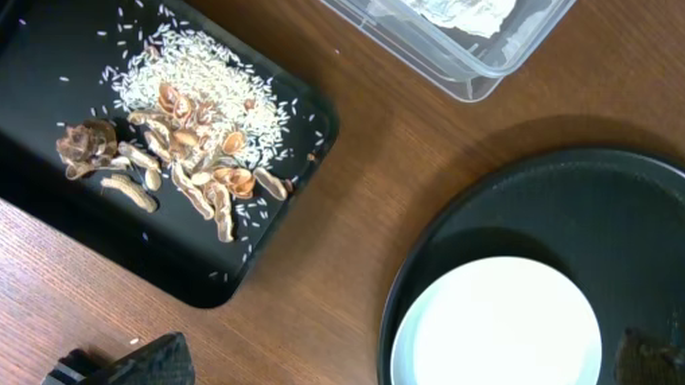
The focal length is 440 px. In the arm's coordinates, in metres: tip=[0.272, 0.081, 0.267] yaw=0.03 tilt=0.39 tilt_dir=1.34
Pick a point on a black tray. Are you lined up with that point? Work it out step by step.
Black tray: pixel (596, 212)
Where the gripper would land: (372, 212)
Error right in the image ≈ 0.200 m
Error up in the image ≈ 0.001 m
Image right, in the arm's axes = (cos(yaw), sin(yaw)) = (cos(0.03), sin(0.03)) = (1.000, 0.030)
Image up, in the arm's axes = (-sin(yaw), cos(yaw)) = (-0.030, 1.000)
Move = error right × image right + error up × image up = 0.200 × (1.000, 0.030) + 0.001 × (-0.030, 1.000) = (0.200, 0.007) m
Goal = tip + move = (0.272, 0.081) + (0.200, 0.007) = (0.472, 0.088) m
Length of the move = √(0.200² + 0.007²) = 0.200 m
Lined up (within 0.02 m)? 0.200 ≥ 0.02, so no
